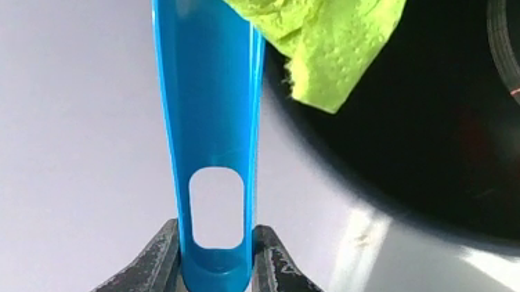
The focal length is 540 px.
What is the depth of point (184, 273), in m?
0.11
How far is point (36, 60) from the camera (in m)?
0.25
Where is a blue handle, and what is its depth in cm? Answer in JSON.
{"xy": [210, 51], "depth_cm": 10.7}
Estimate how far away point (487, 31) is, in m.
0.38
